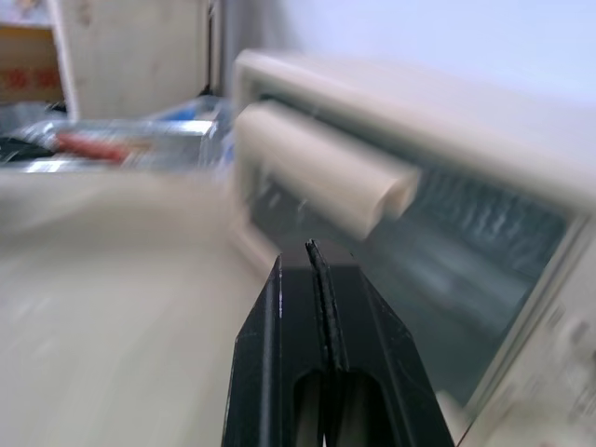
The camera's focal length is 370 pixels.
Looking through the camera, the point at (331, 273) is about 0.072m away.
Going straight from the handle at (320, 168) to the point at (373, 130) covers 0.038m.
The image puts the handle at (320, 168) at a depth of 0.200m.
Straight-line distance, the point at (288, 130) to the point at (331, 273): 0.180m.
